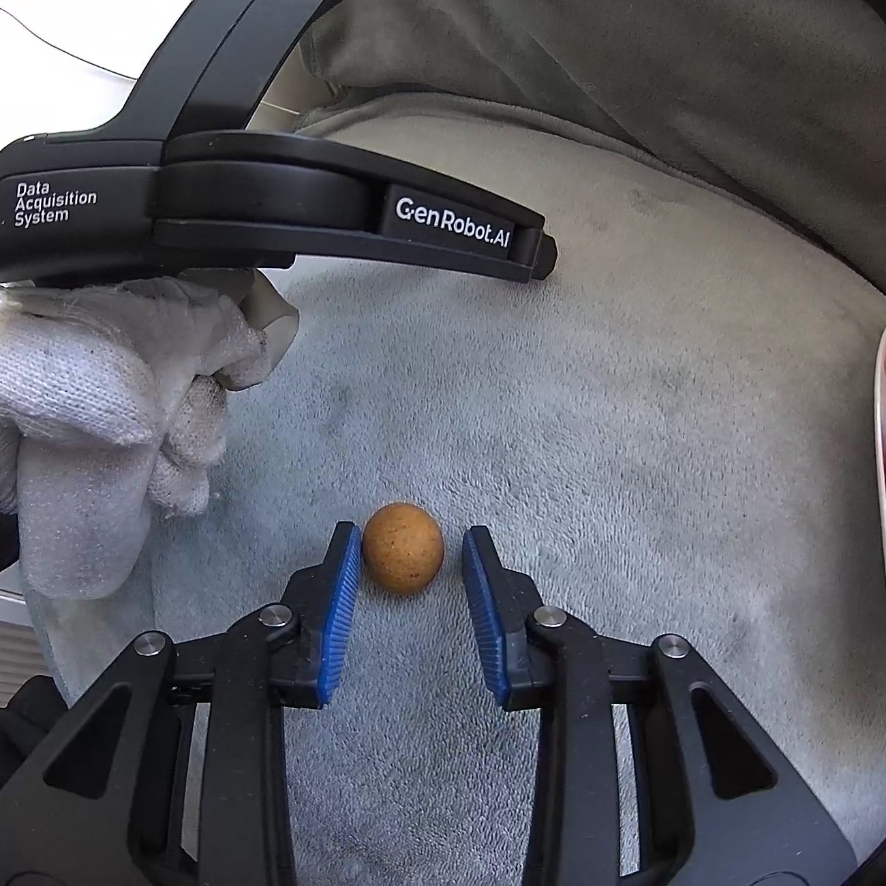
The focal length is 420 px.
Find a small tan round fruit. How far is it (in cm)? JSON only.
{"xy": [402, 536], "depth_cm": 11.9}
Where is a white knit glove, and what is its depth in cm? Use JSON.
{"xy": [80, 407], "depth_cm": 6.6}
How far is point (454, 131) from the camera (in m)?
0.228
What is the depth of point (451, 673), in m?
0.113
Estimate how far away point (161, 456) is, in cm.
10.5
